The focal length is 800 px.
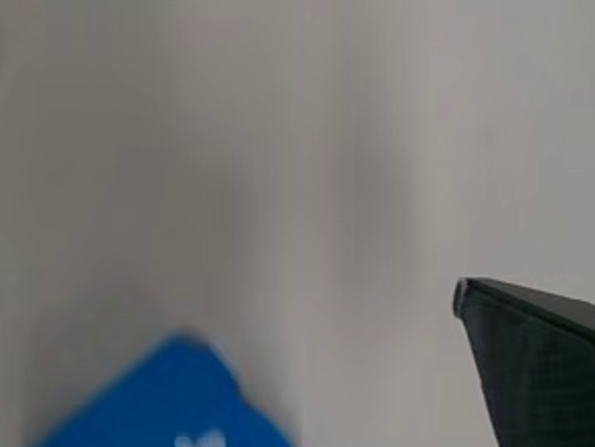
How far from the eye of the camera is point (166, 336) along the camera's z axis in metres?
0.124

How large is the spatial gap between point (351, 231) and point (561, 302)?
0.177ft

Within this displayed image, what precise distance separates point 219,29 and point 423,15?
0.130 feet

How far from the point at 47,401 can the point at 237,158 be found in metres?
0.052

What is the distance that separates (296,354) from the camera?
130 millimetres

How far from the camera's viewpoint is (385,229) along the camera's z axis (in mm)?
144

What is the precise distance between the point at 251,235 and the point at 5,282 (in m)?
0.042

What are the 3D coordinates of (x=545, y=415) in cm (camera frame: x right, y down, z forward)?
(2.5, 2.0, 8.6)

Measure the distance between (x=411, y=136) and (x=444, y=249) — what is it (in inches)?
0.84

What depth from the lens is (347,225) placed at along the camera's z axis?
0.466ft

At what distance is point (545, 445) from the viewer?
8.6cm

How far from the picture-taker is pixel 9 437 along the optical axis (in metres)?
0.110

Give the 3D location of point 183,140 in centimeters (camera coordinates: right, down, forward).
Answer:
(-2.0, -1.4, 13.7)

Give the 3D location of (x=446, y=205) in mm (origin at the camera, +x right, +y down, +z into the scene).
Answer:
(26, -3, 149)

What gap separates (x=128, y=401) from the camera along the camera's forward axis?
0.115m

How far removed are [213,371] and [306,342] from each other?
0.058ft

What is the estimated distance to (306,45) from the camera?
0.487 feet

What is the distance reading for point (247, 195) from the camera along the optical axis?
13.8 cm
